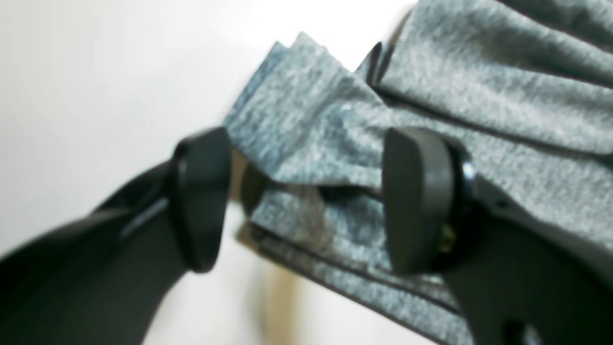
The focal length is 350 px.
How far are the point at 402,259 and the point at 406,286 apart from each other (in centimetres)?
8.7

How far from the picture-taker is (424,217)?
0.263 ft

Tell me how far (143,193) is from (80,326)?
28 millimetres

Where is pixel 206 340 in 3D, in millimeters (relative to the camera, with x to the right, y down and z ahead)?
(-44, 74, 156)

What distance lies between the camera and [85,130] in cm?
16.1

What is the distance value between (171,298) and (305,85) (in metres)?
0.115

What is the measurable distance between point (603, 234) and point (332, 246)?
0.492 ft

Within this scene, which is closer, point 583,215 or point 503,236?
point 503,236

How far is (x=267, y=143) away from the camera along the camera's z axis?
15.8 cm

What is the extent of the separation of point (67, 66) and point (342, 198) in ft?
0.474

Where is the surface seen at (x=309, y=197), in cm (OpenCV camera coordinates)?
(0.1, 1.2, 16.8)

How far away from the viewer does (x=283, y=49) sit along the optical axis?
0.556ft

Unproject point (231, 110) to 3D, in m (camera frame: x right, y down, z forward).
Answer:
(-0.035, -0.030, 0.167)

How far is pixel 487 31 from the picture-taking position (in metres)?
0.184

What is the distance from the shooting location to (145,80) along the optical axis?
6.61 inches

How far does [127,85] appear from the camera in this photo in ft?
0.547

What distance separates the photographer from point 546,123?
0.189m

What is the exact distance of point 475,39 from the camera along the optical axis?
0.186 m

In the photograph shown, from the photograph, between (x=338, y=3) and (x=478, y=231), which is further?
(x=338, y=3)

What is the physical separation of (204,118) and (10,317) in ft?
0.430
